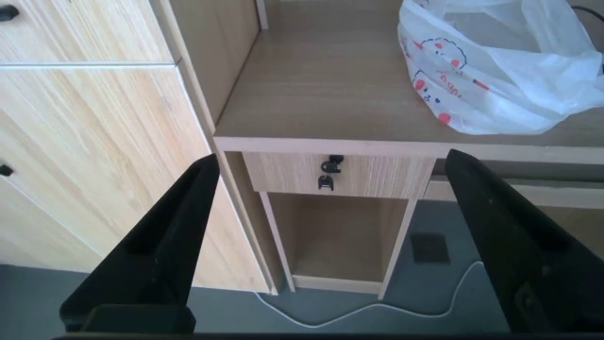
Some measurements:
how far is the surface at (x=238, y=175) from the small black drawer handle at (x=328, y=170) in real life
Reply in plain English. I get 6.7 in.
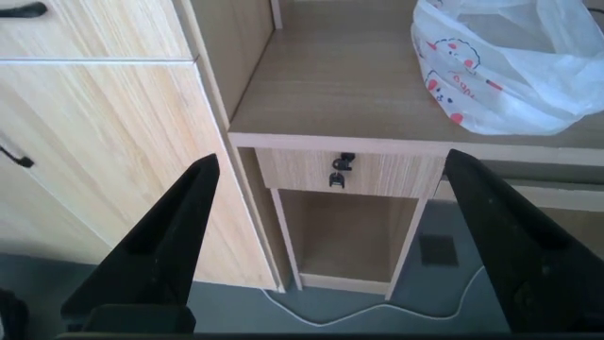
how far is the surface at (x=479, y=193) from the bag at (x=511, y=65) in real life
Reply in plain English. I get 13.1 in.
